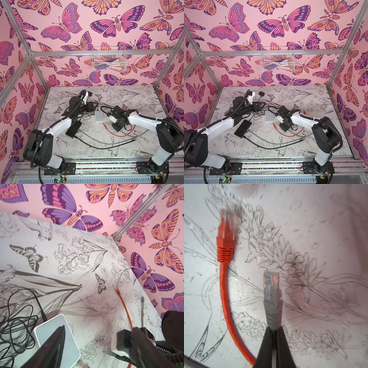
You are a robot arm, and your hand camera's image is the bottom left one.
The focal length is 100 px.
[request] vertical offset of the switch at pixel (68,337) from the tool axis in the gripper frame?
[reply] Down 143 mm
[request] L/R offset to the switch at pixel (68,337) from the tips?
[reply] Left 67 mm
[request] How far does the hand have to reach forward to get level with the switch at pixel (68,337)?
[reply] 93 mm
